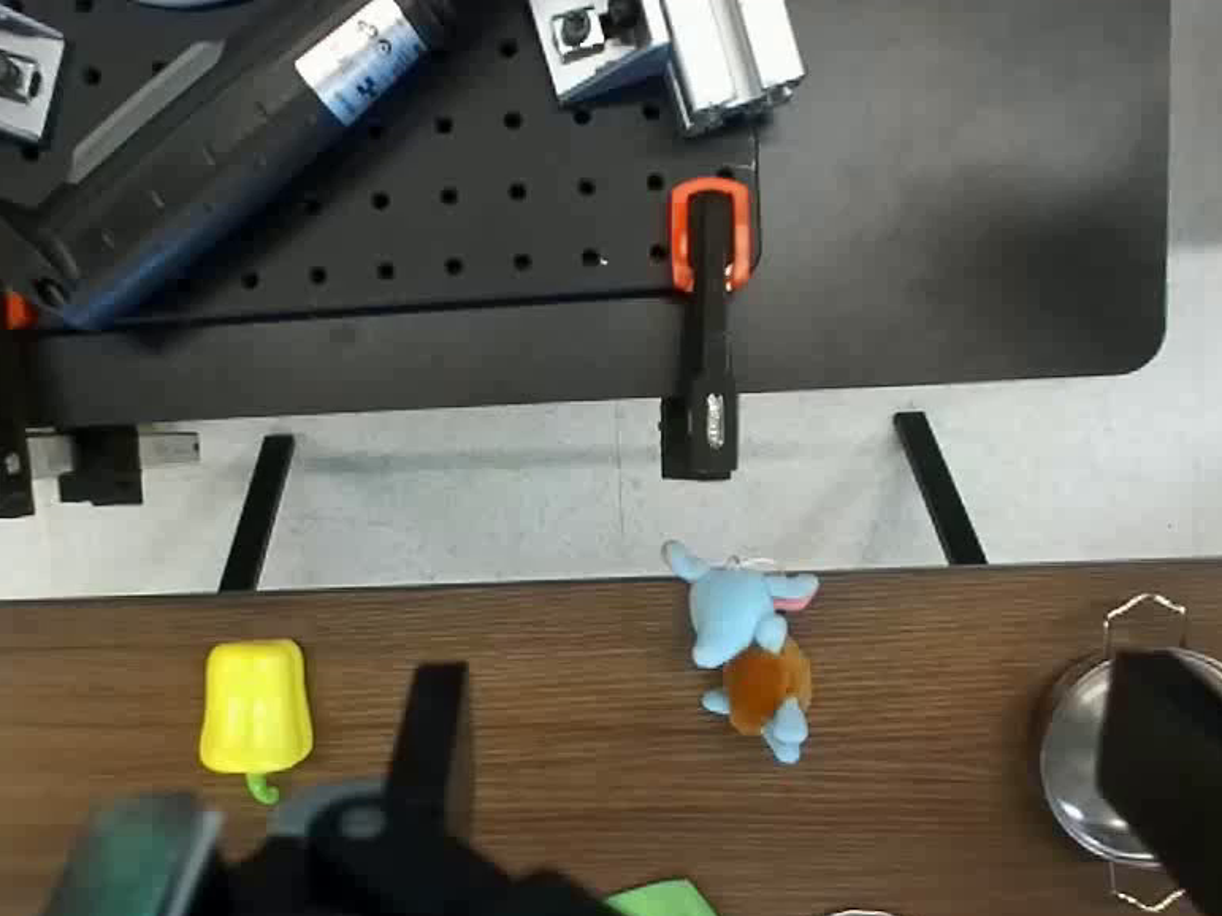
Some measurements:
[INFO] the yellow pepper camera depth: 52 centimetres
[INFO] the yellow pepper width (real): 5 centimetres
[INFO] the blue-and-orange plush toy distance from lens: 52 centimetres
